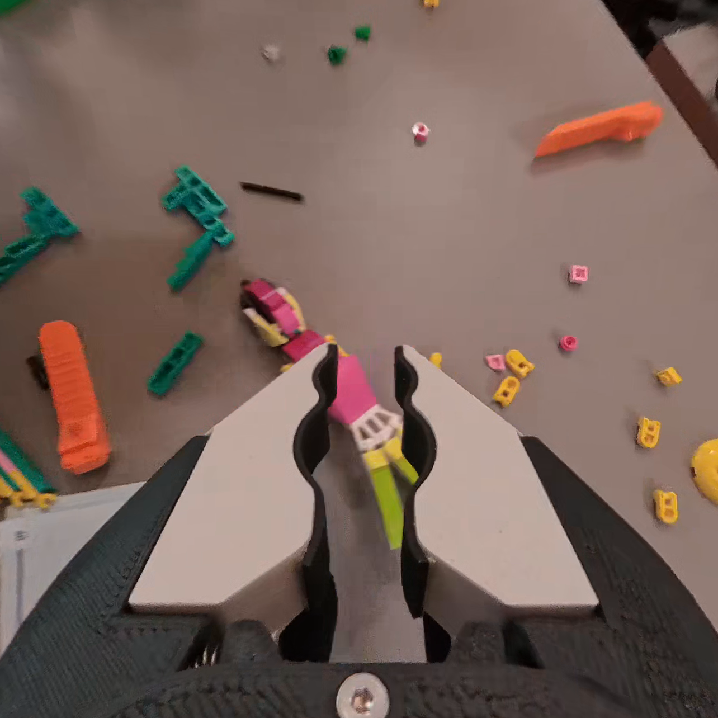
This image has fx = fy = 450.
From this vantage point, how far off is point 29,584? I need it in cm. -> Approximately 18.3 centimetres.
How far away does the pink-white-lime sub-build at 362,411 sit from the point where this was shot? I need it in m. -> Approximately 0.194 metres.
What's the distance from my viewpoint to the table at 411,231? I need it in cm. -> Approximately 24.3 centimetres.
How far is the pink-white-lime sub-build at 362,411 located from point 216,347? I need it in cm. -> Approximately 8.0 centimetres.
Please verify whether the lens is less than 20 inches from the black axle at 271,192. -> Yes.
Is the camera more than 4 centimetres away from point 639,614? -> Yes.
